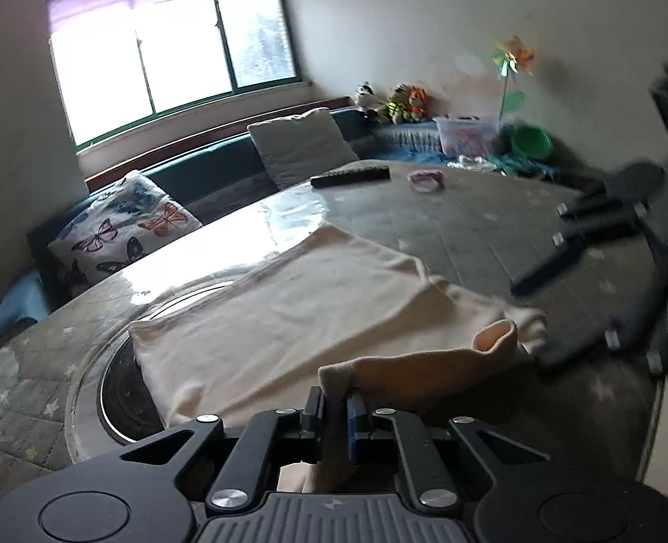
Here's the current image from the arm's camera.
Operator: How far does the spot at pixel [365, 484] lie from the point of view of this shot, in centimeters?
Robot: From where the picture was taken, the spot at pixel [365, 484] is about 16.3 cm away.
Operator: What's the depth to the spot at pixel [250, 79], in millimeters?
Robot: The spot at pixel [250, 79] sits 2683 mm from the camera.
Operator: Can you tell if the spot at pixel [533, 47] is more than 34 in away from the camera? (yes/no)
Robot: Yes
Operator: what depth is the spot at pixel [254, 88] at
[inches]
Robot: The spot at pixel [254, 88] appears at a camera distance of 107.2 in.
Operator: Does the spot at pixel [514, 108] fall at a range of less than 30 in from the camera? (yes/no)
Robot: No
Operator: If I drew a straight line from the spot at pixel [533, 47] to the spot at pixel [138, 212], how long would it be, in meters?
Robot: The actual distance between the spot at pixel [533, 47] and the spot at pixel [138, 212] is close to 2.156 m.
